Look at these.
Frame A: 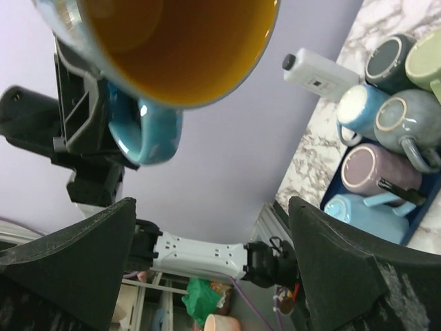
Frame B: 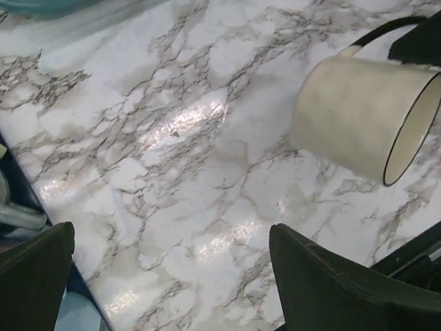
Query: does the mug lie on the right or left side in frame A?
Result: right
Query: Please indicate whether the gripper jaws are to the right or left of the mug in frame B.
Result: left
